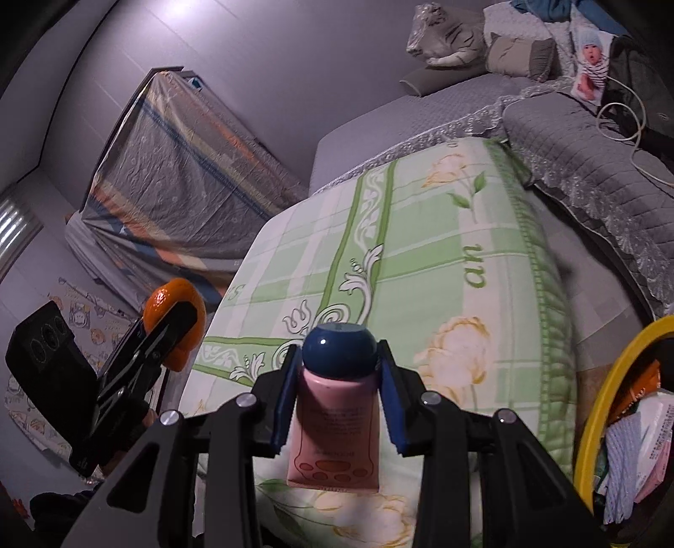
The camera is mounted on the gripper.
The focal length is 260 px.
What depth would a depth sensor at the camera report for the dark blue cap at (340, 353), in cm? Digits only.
10.0
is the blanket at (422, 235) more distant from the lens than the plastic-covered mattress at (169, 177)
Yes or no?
no
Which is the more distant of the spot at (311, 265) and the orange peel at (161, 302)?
spot at (311, 265)
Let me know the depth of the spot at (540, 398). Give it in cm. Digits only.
15.8
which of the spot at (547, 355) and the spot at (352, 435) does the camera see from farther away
spot at (547, 355)
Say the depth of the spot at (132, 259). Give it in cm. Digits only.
172.9
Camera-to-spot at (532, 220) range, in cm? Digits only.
28.4
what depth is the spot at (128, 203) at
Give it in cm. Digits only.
137.5
